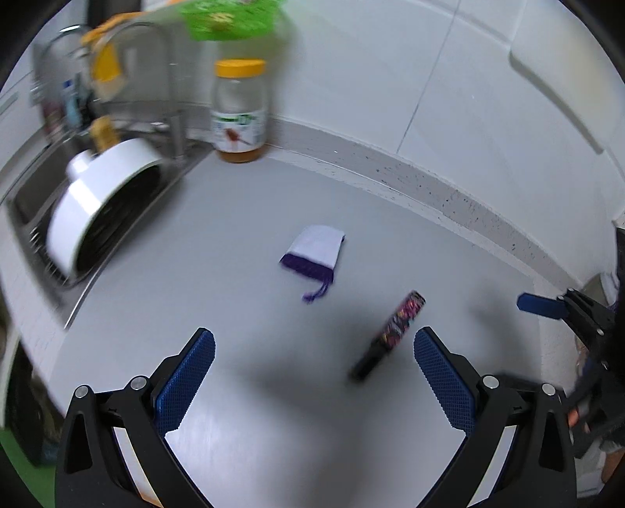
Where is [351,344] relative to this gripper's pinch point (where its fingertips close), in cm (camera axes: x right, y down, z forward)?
(3.9, 5.1, 11.3)

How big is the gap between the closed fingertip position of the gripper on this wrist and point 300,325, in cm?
12.0

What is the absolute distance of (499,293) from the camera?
0.325 metres

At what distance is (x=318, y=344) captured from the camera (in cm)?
23.8

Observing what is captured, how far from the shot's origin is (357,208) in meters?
0.354

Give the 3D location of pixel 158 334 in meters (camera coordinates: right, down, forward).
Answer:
(-0.167, 0.074, 0.207)

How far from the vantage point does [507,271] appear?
1.179 ft

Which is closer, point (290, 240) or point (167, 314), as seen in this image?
point (167, 314)

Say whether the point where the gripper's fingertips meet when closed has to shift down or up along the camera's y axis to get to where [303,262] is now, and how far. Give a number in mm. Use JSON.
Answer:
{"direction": "up", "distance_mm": 37}

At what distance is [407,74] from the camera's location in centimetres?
24.1

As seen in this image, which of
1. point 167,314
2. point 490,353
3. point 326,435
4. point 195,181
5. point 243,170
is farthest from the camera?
point 243,170

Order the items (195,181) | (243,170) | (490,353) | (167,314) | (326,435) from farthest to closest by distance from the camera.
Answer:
(243,170)
(195,181)
(490,353)
(167,314)
(326,435)

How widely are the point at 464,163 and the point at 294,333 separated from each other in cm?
36.3

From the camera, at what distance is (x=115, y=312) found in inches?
8.01

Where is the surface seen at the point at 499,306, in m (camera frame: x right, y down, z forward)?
(0.305, 0.070, 0.309)

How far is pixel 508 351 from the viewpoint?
268 mm

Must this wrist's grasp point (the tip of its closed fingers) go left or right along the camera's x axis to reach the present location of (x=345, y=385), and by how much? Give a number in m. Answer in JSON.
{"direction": "right", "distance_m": 0.030}

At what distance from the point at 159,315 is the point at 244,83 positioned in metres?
0.317

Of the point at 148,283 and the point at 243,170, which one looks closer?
the point at 148,283

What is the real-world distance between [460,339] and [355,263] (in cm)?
17.9

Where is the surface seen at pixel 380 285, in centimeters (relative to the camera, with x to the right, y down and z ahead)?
(8.1, 2.6, 28.9)

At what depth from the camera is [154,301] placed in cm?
22.4

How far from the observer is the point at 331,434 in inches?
7.47

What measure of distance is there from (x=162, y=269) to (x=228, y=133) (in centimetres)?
22.0

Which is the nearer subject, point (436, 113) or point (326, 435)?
point (326, 435)

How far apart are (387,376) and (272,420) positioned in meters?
0.127

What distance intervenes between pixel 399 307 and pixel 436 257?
128 millimetres
